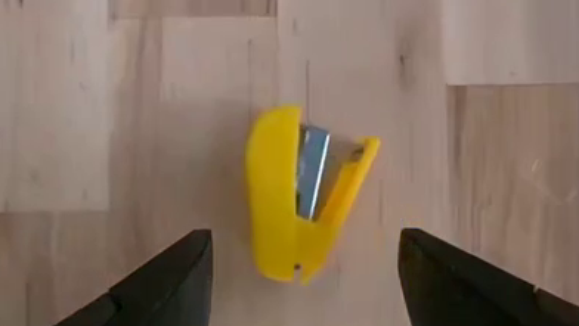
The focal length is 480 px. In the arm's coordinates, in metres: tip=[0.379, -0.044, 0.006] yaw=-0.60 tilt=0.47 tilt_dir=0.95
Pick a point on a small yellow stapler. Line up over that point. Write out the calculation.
Small yellow stapler: at (306, 167)
Where the gripper would land: (310, 245)
Offset right in the picture ≈ -0.002 m
Offset up in the picture ≈ 0.018 m
Picture right, in the arm's axes = (cos(yaw), sin(yaw)) = (cos(-0.60), sin(-0.60)) = (0.825, -0.565)
Picture up, in the arm's axes = (-sin(yaw), cos(yaw)) = (0.565, 0.825)
Move = offset right × picture right + offset up × picture up = -0.002 × (0.825, -0.565) + 0.018 × (0.565, 0.825) = (0.009, 0.016) m
Target = tip + move = (0.379, -0.044) + (0.009, 0.016) = (0.388, -0.028) m
Length of the move = √(0.009² + 0.016²) = 0.018 m
Lined up already (within 0.02 m)? 0.018 < 0.02, so yes
